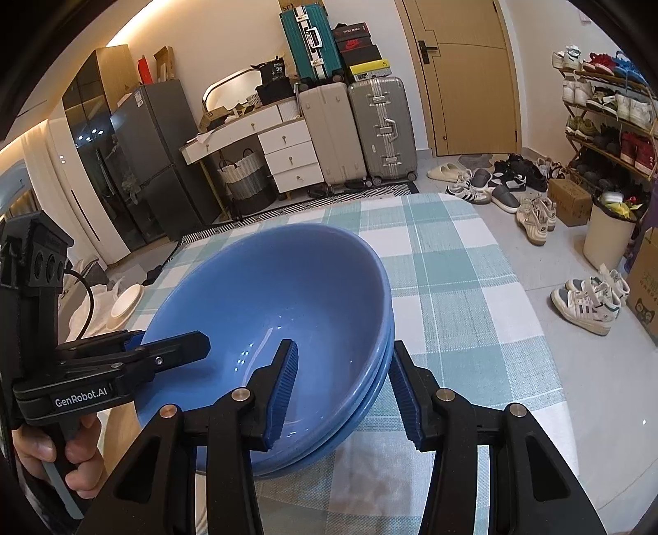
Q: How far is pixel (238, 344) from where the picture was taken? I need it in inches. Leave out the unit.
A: 8
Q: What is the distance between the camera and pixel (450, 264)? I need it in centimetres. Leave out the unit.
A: 33
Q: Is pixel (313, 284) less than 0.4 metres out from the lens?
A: Yes.
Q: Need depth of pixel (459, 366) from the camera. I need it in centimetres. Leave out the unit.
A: 22
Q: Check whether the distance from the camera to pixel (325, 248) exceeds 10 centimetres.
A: Yes.
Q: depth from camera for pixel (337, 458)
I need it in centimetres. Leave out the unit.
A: 19
